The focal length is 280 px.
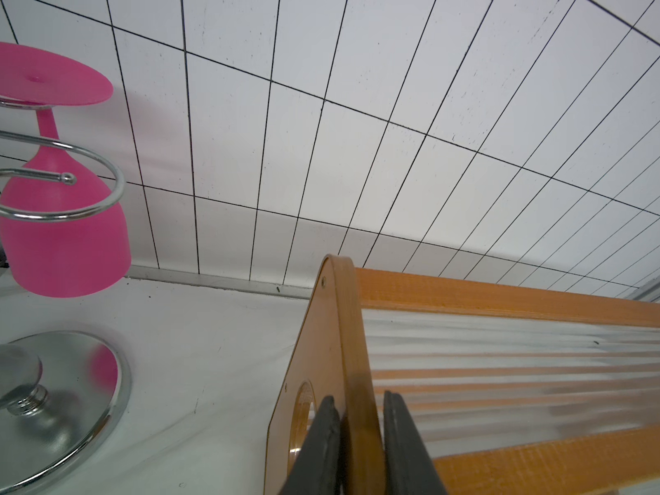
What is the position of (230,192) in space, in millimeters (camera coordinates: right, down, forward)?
(-129, -69, 387)

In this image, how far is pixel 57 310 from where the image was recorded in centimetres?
38.0

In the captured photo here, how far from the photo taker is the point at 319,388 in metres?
0.121

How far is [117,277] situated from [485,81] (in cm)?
42.9

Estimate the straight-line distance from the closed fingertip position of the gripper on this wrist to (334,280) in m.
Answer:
0.046

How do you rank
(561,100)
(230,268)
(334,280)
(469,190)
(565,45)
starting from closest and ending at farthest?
(334,280)
(565,45)
(561,100)
(469,190)
(230,268)

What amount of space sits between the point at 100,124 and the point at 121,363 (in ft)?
0.829

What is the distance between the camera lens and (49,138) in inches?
8.46

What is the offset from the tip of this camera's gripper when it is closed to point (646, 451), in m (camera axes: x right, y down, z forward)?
(0.148, 0.045, 0.028)

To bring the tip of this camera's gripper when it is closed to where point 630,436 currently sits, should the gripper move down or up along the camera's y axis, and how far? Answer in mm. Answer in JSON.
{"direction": "down", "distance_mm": 39}

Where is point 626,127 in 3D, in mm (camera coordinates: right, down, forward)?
(387, -147, 326)

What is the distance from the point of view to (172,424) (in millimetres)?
328

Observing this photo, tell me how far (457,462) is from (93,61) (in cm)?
41.0

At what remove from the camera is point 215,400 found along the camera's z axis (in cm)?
35.2

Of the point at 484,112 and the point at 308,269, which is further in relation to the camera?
the point at 308,269

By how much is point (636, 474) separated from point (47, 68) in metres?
0.408

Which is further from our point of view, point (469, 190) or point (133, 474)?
point (469, 190)

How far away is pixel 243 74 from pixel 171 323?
309 millimetres

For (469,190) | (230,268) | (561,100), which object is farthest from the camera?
(230,268)

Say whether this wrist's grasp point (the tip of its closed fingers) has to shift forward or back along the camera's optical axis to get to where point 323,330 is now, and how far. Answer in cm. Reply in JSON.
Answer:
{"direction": "forward", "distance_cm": 3.0}

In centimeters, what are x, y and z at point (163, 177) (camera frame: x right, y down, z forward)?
(-20.5, -8.2, 37.1)

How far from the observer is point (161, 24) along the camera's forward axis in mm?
270

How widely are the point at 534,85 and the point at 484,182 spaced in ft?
0.396

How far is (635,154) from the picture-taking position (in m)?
0.353

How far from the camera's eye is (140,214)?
0.406m

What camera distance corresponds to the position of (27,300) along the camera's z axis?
14.97 inches

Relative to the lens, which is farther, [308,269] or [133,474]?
[308,269]
